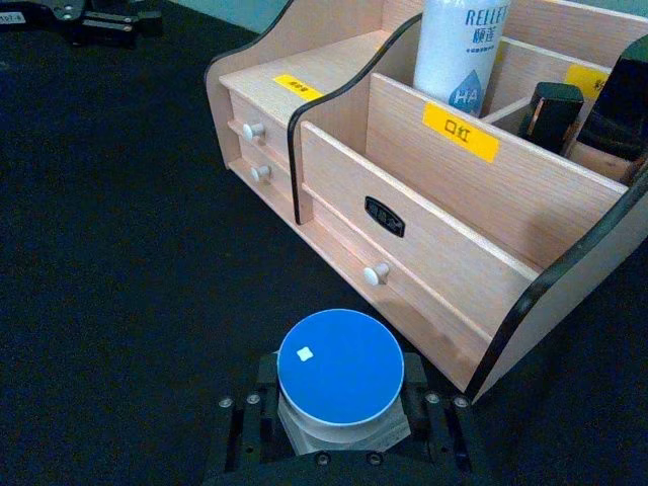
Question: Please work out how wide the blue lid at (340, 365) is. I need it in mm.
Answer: approx. 46 millimetres

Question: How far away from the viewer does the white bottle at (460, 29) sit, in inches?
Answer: approx. 8.1 inches

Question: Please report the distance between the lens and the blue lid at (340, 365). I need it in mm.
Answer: approx. 146 millimetres

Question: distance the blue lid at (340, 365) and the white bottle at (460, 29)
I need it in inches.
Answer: approx. 7.0 inches

